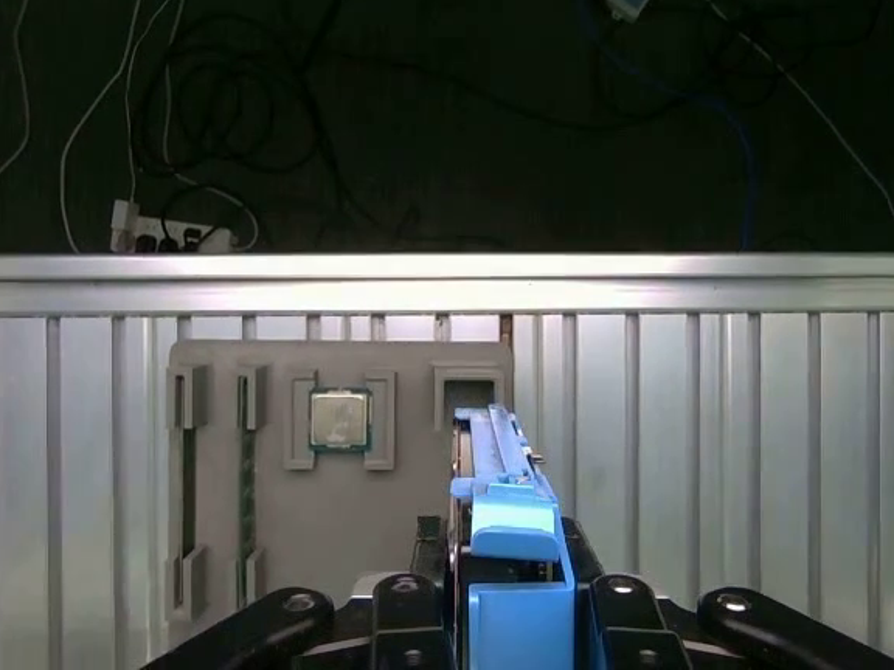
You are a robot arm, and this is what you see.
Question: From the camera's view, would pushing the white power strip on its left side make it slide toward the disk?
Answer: Yes

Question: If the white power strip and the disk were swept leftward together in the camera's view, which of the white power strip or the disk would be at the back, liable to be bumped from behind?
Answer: The disk

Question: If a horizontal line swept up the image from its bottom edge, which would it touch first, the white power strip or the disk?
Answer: The disk

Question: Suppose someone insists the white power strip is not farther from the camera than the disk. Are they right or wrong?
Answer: Wrong

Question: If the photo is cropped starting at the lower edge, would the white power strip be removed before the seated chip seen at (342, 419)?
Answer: No

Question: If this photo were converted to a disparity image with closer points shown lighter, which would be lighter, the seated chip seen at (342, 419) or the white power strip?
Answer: The seated chip

